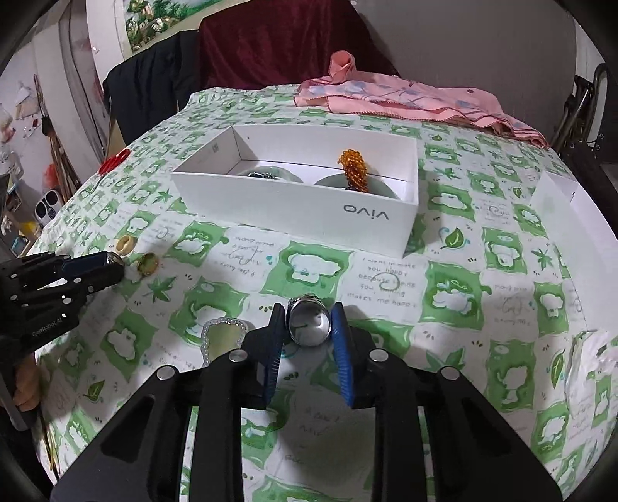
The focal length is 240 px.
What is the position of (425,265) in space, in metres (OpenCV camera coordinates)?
(0.077, 0.008, 0.140)

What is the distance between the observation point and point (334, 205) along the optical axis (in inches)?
5.31

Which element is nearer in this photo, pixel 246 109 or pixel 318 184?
pixel 318 184

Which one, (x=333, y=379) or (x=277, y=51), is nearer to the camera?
(x=333, y=379)

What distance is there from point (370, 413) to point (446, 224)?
5.64 inches

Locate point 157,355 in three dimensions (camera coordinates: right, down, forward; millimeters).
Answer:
(-92, 63, 115)

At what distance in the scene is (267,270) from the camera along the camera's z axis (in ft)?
0.493

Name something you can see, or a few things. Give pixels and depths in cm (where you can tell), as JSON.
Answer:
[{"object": "amber bead bracelet", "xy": [353, 168]}, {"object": "white box lid", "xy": [560, 197]}, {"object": "pink cloth", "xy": [406, 97], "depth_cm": 34.2}, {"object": "silver-rimmed pale pendant", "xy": [220, 336], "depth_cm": 12.3}]

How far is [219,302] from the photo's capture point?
0.137 m

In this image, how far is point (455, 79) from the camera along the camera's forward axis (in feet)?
1.528

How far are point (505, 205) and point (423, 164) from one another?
9.8 centimetres

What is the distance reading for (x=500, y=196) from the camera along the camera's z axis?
0.178 meters

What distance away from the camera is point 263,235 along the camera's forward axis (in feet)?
0.562

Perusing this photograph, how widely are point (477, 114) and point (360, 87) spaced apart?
9.26 inches

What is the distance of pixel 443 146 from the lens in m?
0.246

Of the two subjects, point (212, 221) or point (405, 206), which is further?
point (212, 221)

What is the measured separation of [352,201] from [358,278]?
46mm

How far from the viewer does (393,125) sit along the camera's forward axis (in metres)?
0.287
